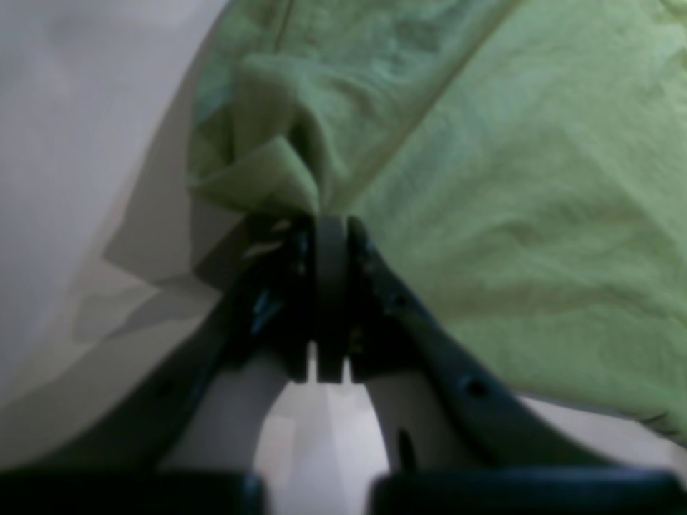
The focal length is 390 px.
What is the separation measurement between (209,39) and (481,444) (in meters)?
0.146

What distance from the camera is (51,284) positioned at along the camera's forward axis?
0.100 meters

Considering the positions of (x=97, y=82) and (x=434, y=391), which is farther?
(x=97, y=82)

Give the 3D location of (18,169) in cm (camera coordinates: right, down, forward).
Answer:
(-8.8, -2.4, 10.1)

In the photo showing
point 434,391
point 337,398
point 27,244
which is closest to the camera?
point 434,391

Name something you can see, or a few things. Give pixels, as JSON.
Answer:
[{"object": "t-shirt", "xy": [539, 215]}]

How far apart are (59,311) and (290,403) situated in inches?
2.92

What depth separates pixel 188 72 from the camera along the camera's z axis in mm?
128

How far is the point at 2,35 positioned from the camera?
0.340 feet

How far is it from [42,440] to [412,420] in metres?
0.093

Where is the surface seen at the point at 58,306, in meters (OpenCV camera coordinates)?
(-0.077, 0.013, 0.100)

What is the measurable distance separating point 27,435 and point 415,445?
95 millimetres

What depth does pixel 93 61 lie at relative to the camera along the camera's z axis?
114 millimetres

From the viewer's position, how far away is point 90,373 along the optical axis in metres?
0.101

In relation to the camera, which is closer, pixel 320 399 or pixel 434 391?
pixel 434 391

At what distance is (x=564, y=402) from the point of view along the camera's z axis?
198 millimetres

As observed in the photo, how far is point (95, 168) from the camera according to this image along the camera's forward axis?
110 mm

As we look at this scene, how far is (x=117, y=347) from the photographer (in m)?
0.105
